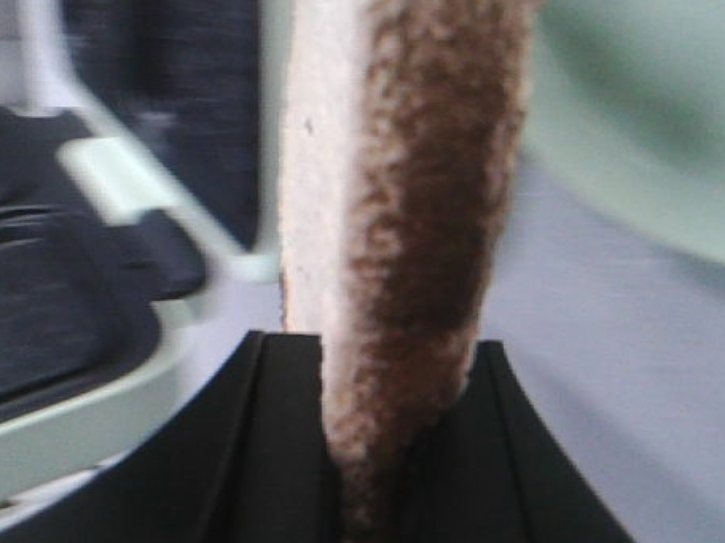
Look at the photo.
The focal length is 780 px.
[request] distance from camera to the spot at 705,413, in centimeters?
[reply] Somewhere near 19.9 cm.
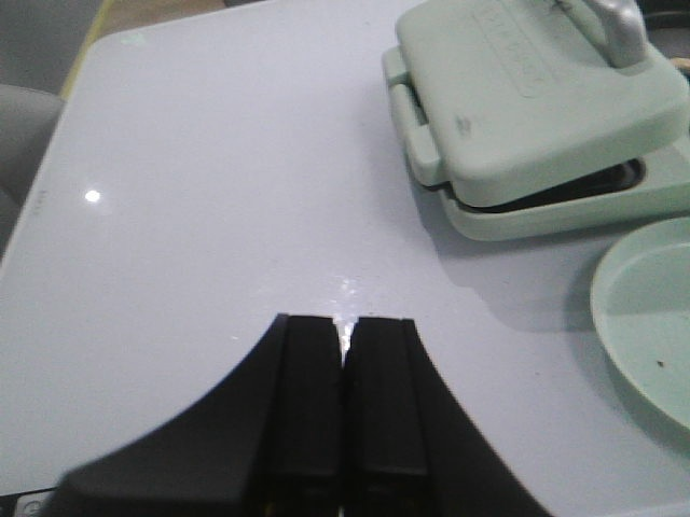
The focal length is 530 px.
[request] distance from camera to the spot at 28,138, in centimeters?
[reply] Somewhere near 71.7 cm.
